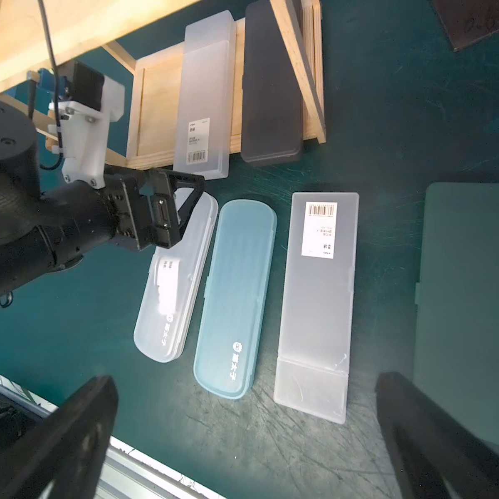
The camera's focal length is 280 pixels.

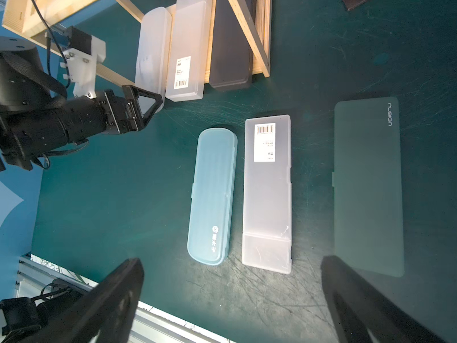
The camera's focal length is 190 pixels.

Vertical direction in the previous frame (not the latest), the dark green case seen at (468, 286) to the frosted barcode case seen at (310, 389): down.
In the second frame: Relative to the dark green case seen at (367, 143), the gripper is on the left.
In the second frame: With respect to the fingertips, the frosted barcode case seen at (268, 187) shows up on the right side of the frame.
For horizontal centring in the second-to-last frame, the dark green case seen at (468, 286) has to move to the left.
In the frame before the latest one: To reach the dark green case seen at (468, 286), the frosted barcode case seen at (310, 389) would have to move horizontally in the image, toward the right.
